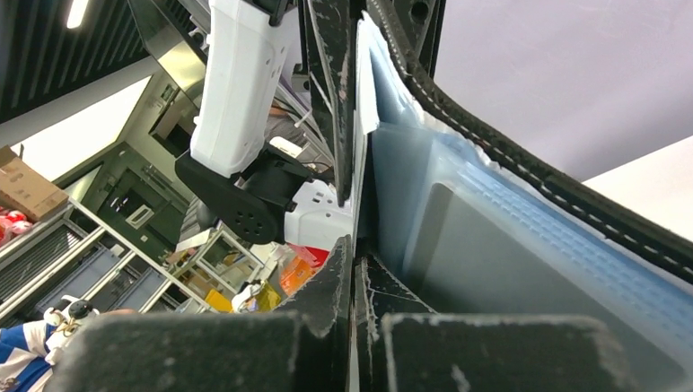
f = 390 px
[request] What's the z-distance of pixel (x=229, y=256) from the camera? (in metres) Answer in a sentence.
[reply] Relative to the camera, pixel (x=229, y=256) sits at a depth of 4.68 m.
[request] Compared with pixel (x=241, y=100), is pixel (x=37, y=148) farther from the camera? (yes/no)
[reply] Yes
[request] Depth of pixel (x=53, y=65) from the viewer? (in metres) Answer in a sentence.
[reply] Measured from the camera, pixel (x=53, y=65) is 3.17 m away.
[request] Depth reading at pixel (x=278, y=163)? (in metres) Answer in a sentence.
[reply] The image puts pixel (x=278, y=163) at a depth of 0.44 m.
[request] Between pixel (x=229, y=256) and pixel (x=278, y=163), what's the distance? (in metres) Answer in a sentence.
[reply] Between pixel (x=229, y=256) and pixel (x=278, y=163), the distance is 4.51 m.
